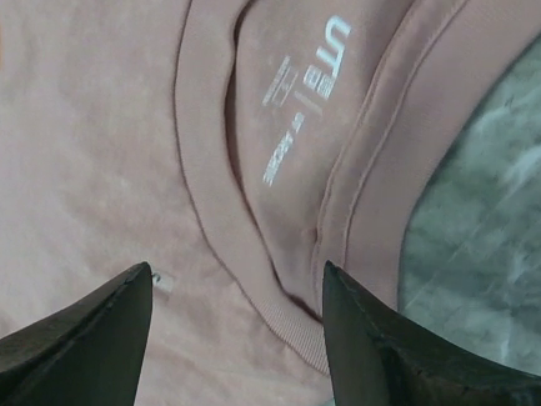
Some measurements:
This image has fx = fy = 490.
pixel <209, 255> to pixel <35, 267> straight line (m)	0.130
depth difference (pixel <98, 240> farther than pixel <209, 255>) (m)	0.031
measured depth of pixel <447, 345> (m)	0.088
